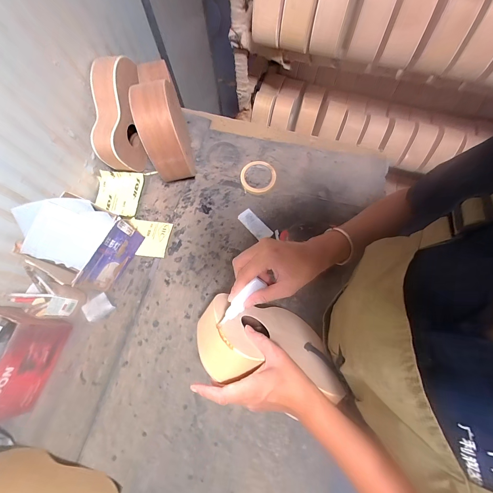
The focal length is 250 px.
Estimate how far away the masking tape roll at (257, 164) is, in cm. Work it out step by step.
Endpoints: (239, 177), (276, 177)
Real size ≈ 10.5 cm
Size in pixels = 276 - 239 = 37 px
Depth = focal length · real size / size in pixels = 250 · 10.5 / 37 = 70.9 cm
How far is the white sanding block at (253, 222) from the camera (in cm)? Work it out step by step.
Endpoints: (243, 211), (270, 237)
Real size ≈ 10.2 cm
Size in pixels = √((270 - 243)² + (237 - 211)²) = 37 px
Depth = focal length · real size / size in pixels = 250 · 10.2 / 37 = 68.9 cm
